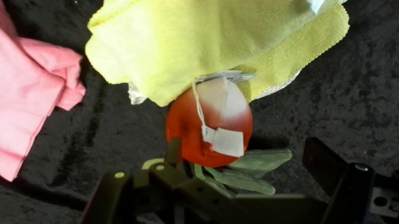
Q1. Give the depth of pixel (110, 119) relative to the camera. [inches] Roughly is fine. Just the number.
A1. 11

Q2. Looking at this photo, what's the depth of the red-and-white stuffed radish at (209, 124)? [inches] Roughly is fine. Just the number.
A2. 7

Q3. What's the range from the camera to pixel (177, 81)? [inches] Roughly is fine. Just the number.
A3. 7

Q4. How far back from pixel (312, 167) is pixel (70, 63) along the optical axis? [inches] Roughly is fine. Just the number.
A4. 3

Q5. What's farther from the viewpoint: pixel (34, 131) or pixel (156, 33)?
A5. pixel (34, 131)

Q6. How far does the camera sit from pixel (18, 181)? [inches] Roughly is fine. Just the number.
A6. 12

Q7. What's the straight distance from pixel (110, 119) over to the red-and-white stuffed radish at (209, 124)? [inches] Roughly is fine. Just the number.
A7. 6

